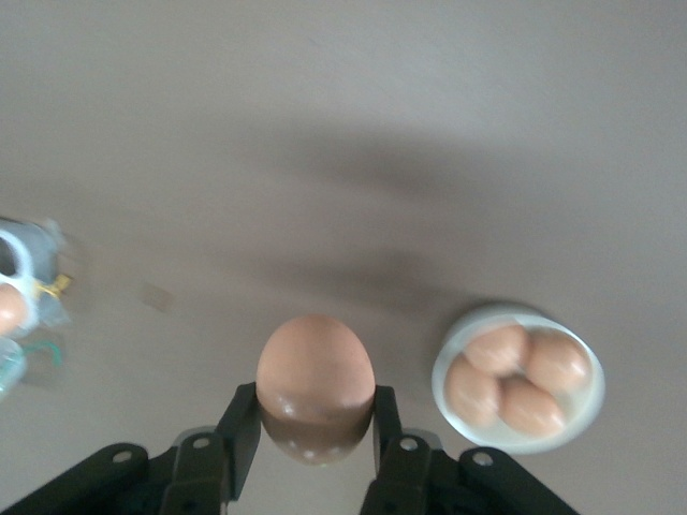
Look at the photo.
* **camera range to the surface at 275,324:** 37.6 cm
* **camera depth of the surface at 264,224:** 34.6 cm
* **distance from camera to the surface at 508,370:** 31.1 cm
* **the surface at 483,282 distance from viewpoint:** 33.5 cm
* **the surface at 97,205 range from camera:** 36.1 cm
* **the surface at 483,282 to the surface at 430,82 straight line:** 15.9 cm
